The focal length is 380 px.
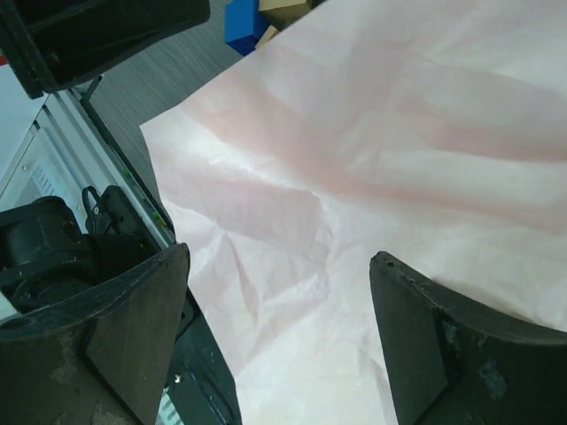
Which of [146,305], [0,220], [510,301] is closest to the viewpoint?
[146,305]

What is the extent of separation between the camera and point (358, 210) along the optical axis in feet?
1.011

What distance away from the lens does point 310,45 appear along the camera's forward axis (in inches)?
8.02

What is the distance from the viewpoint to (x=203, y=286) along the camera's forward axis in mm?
331

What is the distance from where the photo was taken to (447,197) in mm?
245

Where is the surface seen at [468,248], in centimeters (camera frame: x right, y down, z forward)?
(13.0, 2.5, 26.7)

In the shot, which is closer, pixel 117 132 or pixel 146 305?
pixel 146 305

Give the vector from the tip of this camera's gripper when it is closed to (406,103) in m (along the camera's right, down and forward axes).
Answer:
(0.066, -0.074, 0.049)

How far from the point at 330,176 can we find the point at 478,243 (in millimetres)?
114

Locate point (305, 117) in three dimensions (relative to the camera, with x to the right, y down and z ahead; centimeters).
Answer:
(1.4, -6.0, 24.2)

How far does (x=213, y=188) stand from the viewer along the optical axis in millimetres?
328

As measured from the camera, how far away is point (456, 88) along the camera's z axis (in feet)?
0.587

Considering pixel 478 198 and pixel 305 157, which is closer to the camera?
pixel 478 198

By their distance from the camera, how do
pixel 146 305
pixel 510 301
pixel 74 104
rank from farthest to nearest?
pixel 74 104, pixel 510 301, pixel 146 305

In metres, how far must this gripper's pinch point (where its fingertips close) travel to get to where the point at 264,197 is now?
0.179

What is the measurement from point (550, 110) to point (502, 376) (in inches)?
5.66

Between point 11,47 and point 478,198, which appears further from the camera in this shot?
point 478,198

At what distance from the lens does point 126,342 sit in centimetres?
9.4

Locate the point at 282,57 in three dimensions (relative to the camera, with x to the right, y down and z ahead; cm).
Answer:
(-0.1, -8.9, 21.9)

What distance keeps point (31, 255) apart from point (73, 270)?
0.033m

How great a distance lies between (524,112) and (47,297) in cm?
34.3

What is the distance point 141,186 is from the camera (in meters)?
0.451

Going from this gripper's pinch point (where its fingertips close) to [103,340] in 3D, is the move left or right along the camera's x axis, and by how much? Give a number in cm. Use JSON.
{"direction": "left", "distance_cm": 3.6}

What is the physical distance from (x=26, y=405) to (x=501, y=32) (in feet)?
0.634

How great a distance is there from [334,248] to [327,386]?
0.112m

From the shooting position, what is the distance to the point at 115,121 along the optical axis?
479 millimetres

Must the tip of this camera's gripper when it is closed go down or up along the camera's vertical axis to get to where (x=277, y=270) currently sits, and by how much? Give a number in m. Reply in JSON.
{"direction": "down", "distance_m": 0.031}
